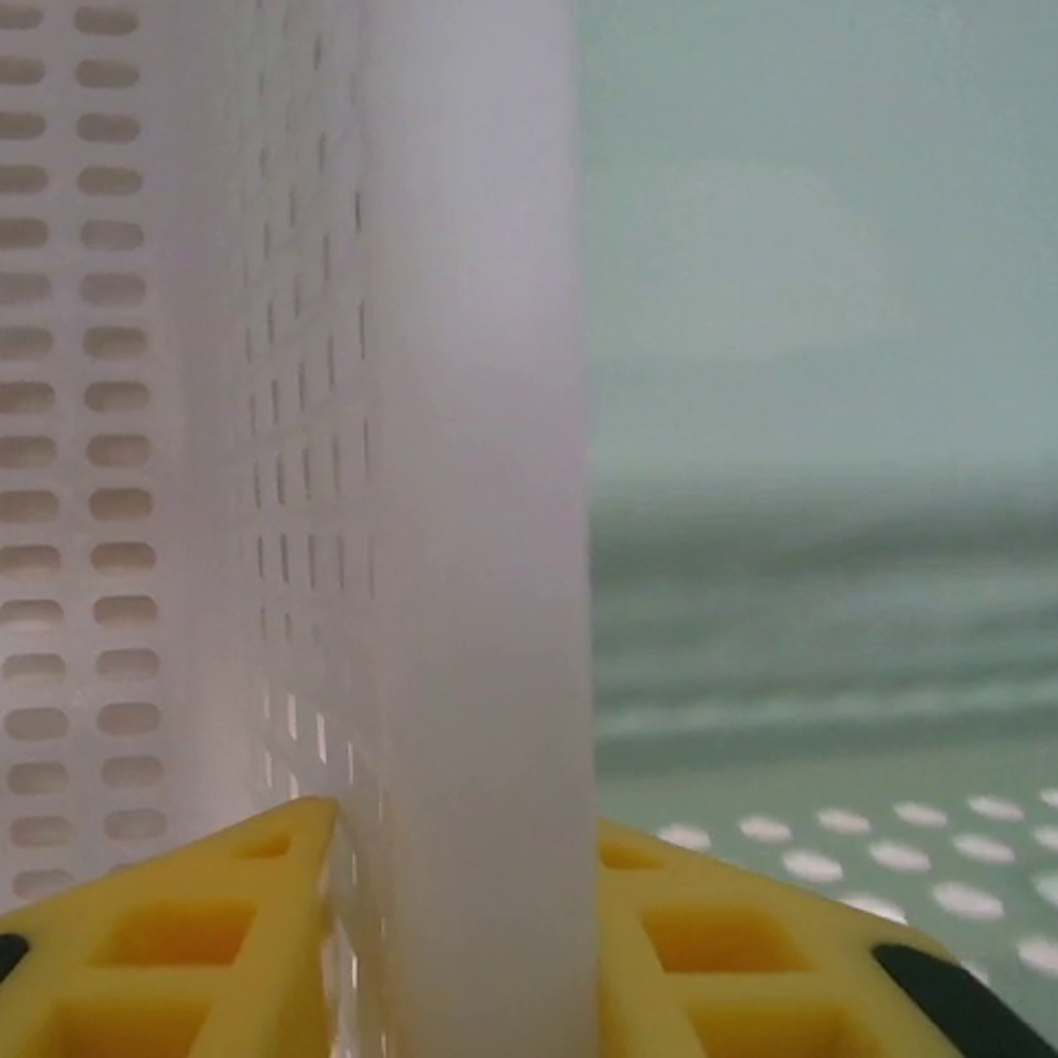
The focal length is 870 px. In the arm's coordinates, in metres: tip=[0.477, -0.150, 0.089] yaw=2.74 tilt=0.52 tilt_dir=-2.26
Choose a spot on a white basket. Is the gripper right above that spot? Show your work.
White basket: at (166, 501)
Spot straight below the gripper: (451, 852)
Offset right in the image ≈ -0.041 m
Offset up in the image ≈ 0.042 m
Image right, in the arm's axes = (cos(yaw), sin(yaw)) = (cos(2.74), sin(2.74)) = (-0.920, 0.391)
Image up, in the arm's axes = (-sin(yaw), cos(yaw)) = (-0.391, -0.920)
Move = offset right × image right + offset up × image up = -0.041 × (-0.920, 0.391) + 0.042 × (-0.391, -0.920) = (0.021, -0.055) m
Goal = tip + move = (0.477, -0.150) + (0.021, -0.055) = (0.498, -0.205) m
Distance to move = √(0.021² + (-0.055)²) = 0.059 m
Lined up (within 0.02 m)? 0.059 ≥ 0.02, so no
